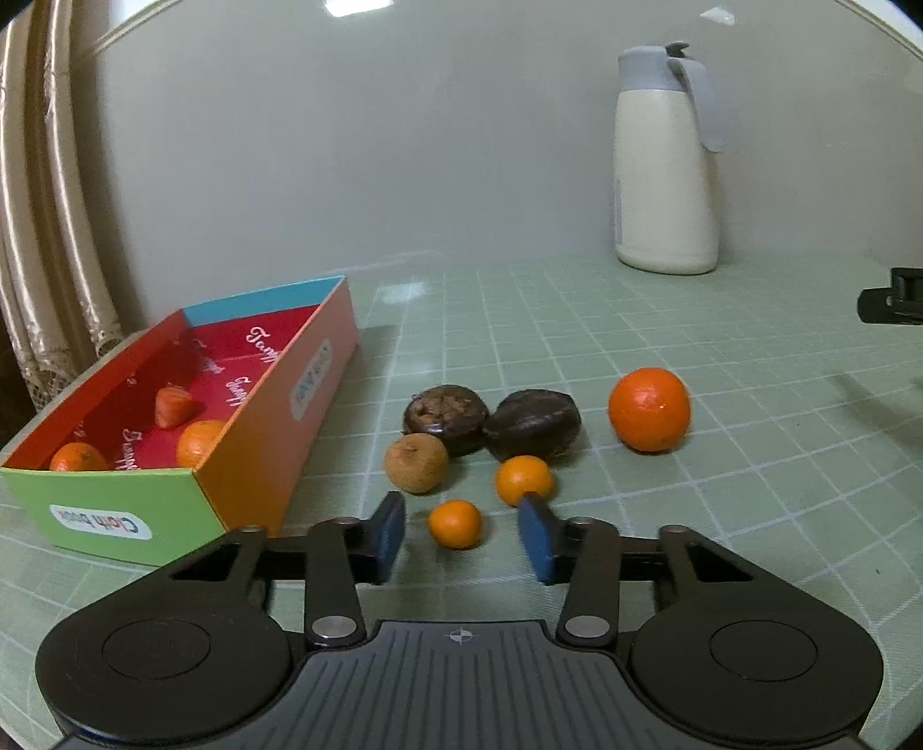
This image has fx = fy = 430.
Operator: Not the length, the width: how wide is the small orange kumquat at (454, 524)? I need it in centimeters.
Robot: 2.0 centimeters
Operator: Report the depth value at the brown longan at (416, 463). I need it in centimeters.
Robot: 17.4 centimeters
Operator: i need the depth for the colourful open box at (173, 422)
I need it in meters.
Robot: 0.250 meters
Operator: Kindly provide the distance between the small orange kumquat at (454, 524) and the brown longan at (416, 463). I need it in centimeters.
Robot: 3.5 centimeters
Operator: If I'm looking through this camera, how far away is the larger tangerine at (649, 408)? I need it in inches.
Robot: 6.7 inches
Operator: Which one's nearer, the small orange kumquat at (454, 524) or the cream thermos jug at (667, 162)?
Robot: the small orange kumquat
